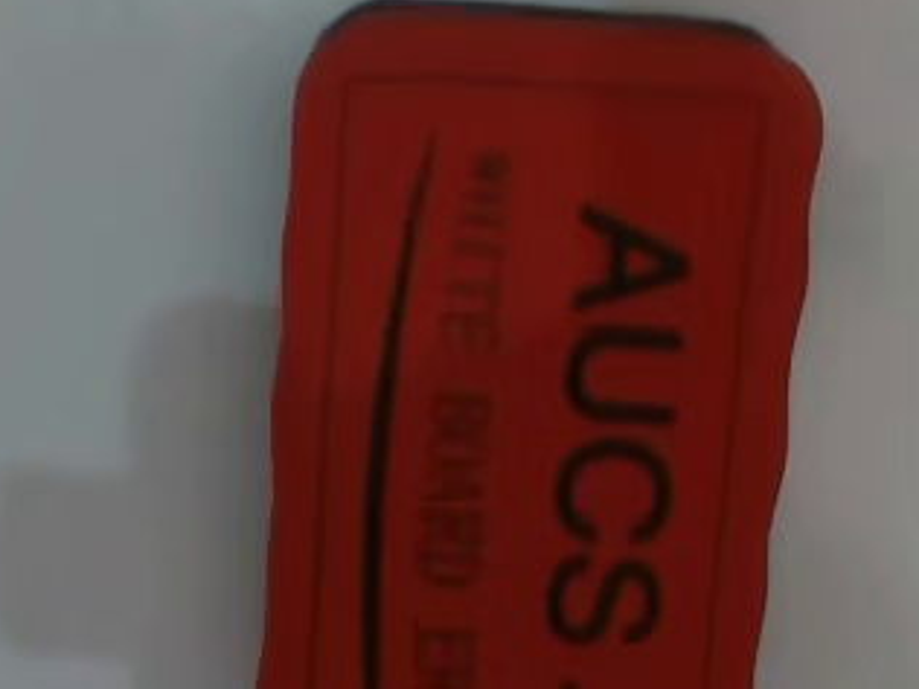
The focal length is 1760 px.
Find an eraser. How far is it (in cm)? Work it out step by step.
Pixel: (542, 475)
Endpoints: (274, 453), (776, 495)
Size in the image = √((776 - 274)² + (495 - 453)²) = 504 px
True size ≈ 5.4 cm
Depth = focal length × true size / size in the image = 1760 × 5.4 / 504 = 18.9 cm
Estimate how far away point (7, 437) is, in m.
0.211
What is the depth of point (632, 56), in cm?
18.1
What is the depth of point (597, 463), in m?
0.188
